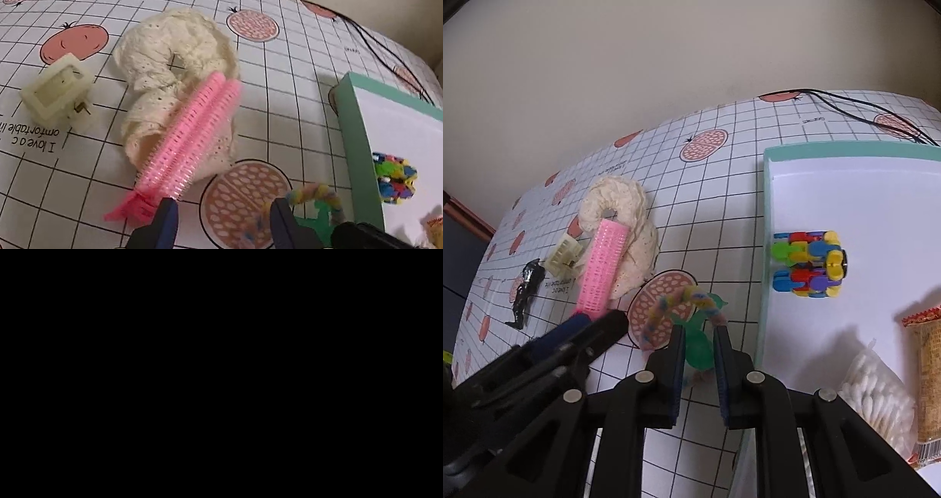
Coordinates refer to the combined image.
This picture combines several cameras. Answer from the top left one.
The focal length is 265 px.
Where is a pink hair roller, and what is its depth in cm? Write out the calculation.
Pixel: (187, 139)
Edge pixels: (160, 142), (197, 168)
Apparent span = √((197 - 160)² + (168 - 142)²) = 45 px
Real span ≈ 2.4 cm
Depth = focal length × real span / apparent span = 265 × 2.4 / 45 = 14.1 cm
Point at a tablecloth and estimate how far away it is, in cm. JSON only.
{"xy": [8, 208], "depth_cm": 12.8}
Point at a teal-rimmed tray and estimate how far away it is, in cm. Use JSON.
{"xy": [354, 135], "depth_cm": 20.7}
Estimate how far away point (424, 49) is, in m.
0.437
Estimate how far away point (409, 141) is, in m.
0.246
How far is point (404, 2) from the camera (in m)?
0.369
